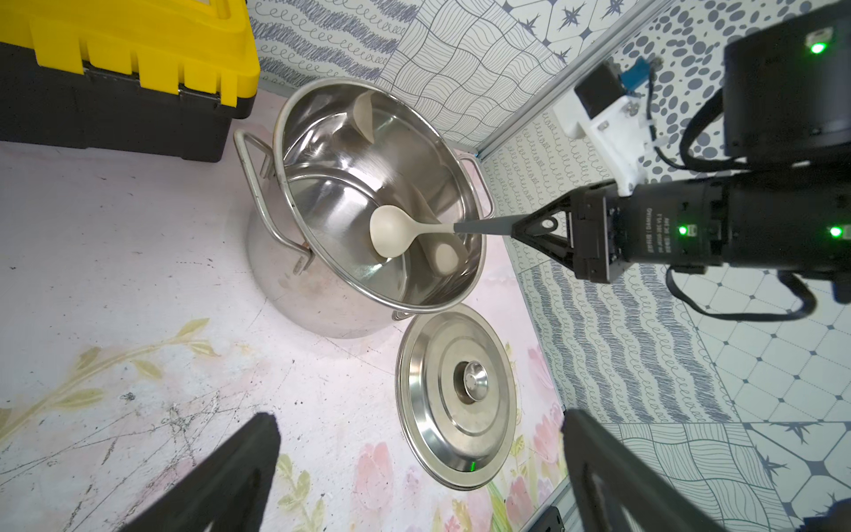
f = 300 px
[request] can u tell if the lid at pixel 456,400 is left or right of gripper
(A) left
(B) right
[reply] B
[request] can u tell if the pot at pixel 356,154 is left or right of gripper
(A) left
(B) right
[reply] A
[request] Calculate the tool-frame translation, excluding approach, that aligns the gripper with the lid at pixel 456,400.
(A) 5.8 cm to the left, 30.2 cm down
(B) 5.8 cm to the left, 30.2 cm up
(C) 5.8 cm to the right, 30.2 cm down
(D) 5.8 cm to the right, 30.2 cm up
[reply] C
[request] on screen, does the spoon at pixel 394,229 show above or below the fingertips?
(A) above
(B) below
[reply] A
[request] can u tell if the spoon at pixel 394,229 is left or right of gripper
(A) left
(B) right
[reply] A
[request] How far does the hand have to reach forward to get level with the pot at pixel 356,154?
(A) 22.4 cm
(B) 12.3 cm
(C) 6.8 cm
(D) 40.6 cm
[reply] D
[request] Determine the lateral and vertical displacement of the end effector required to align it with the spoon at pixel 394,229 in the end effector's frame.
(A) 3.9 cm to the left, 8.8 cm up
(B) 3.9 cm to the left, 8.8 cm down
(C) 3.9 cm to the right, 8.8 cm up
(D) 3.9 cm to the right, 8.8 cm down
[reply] B
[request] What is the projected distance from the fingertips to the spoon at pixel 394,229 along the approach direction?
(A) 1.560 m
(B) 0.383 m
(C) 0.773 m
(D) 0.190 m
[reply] B
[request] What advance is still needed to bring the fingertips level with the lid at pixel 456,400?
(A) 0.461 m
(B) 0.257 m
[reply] B
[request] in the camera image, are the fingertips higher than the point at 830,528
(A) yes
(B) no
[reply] A
